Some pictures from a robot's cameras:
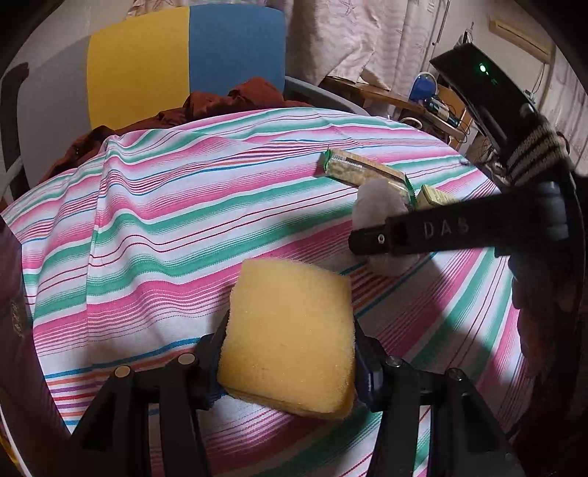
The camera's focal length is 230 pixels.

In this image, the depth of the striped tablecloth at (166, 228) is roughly 15 cm.
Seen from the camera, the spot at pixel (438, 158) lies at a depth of 37 cm.
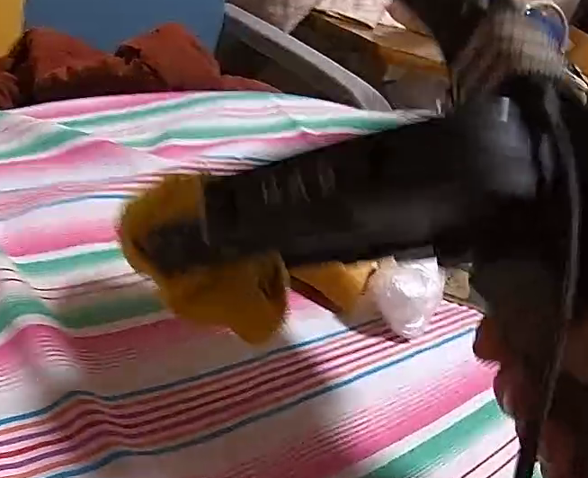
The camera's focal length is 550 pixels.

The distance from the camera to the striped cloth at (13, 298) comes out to 23 cm.
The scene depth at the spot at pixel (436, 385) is 29 cm.
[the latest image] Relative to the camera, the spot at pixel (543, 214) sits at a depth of 11 cm.
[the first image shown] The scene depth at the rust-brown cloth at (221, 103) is 35 cm.
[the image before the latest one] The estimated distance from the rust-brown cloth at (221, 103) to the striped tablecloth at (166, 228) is 34 cm.
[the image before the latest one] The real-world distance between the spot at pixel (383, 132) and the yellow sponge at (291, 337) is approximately 44 cm.
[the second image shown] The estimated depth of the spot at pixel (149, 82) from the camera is 52 cm.
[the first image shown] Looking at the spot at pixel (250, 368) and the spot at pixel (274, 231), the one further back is the spot at pixel (274, 231).
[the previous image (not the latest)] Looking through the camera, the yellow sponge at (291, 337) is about 9 cm away.
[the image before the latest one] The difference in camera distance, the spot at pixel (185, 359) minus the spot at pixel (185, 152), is -15 cm.
